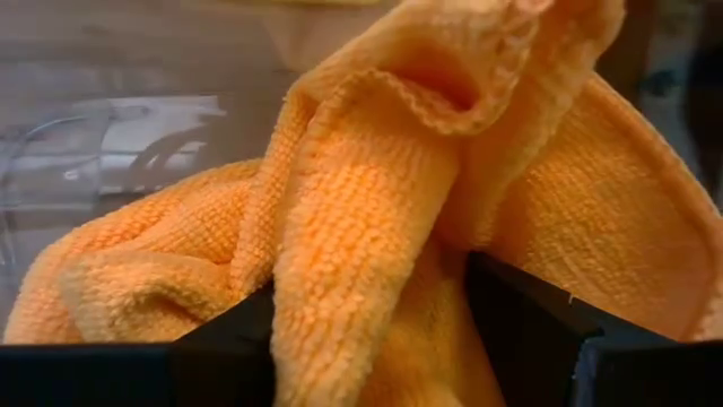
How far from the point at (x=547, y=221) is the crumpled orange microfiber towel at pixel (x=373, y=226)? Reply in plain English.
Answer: Straight-line distance, the crumpled orange microfiber towel at pixel (x=373, y=226) to the point at (x=547, y=221): 0.048 metres.
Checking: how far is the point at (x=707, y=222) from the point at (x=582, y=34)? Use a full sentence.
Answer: The segment joining the point at (x=707, y=222) and the point at (x=582, y=34) has a length of 0.058 metres.
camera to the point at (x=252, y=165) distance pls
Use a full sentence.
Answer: The camera sees the point at (x=252, y=165) at a depth of 0.100 metres.
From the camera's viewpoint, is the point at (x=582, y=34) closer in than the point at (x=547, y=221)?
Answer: yes
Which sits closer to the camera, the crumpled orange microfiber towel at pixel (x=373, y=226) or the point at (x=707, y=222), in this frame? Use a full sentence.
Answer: Looking at the crumpled orange microfiber towel at pixel (x=373, y=226) and the point at (x=707, y=222), what sits nearer the lens is the crumpled orange microfiber towel at pixel (x=373, y=226).
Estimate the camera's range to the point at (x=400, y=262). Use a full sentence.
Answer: The point at (x=400, y=262) sits 0.067 metres from the camera.
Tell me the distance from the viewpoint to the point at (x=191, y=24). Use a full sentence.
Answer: The point at (x=191, y=24) is at a depth of 0.099 metres.
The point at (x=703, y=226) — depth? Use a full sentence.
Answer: The distance from the camera to the point at (x=703, y=226) comes out to 0.089 metres.
